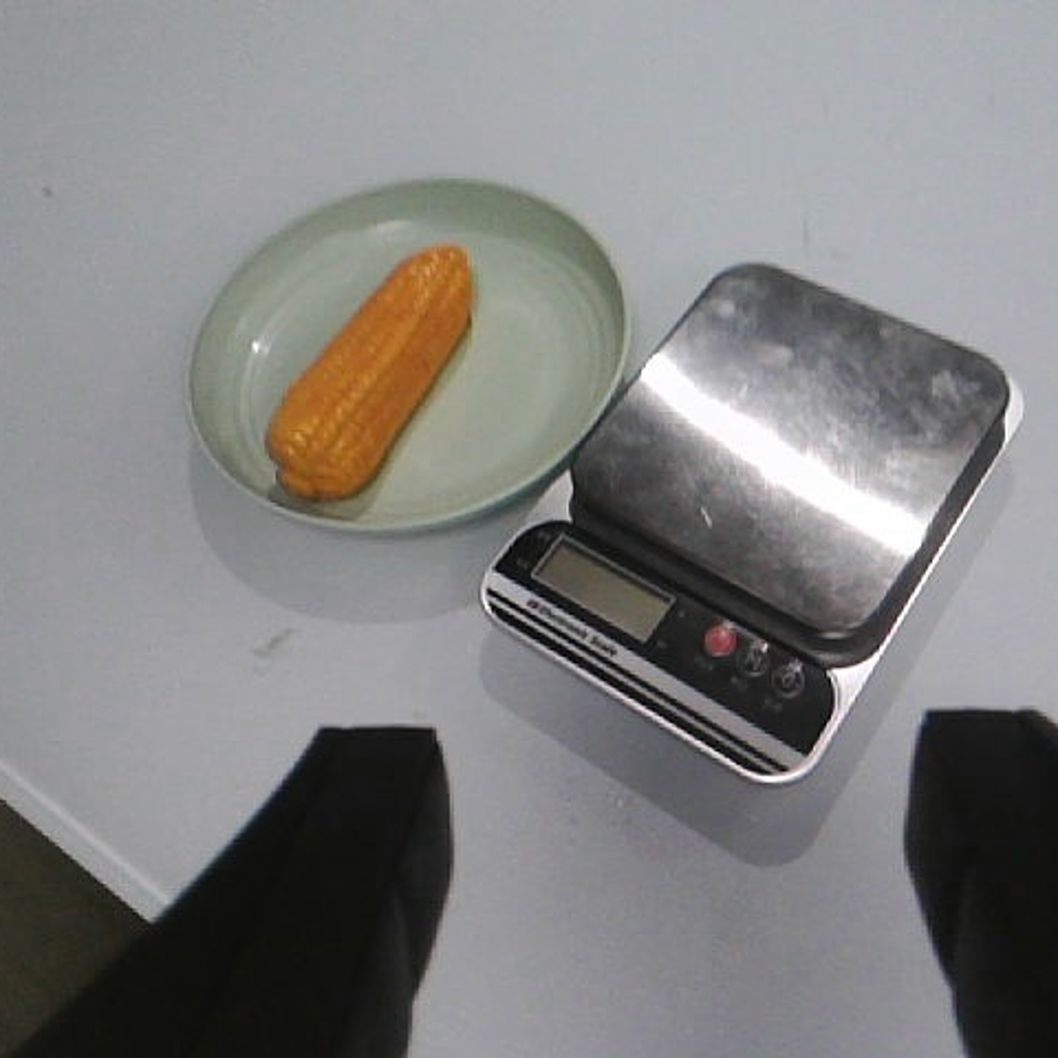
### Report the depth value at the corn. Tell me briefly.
It's about 441mm away.

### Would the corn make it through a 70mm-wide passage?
yes

